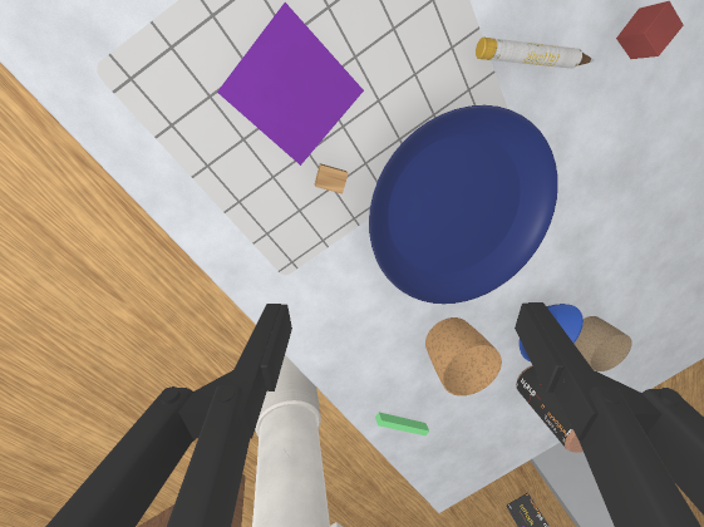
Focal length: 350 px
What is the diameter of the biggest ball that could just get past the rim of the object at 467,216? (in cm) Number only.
23

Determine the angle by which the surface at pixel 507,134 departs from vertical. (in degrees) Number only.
57

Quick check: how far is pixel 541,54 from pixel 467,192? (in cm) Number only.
15

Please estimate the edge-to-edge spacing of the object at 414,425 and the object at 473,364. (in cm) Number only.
12

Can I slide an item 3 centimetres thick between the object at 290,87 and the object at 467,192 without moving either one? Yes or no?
yes

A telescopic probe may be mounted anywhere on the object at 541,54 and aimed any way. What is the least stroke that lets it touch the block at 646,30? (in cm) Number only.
4

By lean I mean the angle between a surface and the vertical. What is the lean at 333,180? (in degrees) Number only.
90

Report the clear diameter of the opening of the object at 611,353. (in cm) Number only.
7

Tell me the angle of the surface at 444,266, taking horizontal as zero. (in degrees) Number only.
1

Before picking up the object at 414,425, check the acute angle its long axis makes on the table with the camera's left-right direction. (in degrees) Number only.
29

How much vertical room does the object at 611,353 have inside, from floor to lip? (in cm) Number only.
4

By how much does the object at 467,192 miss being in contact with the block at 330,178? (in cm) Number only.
3

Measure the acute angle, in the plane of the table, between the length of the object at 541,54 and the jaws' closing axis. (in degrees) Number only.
5

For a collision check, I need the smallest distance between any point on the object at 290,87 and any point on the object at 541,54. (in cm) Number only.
12

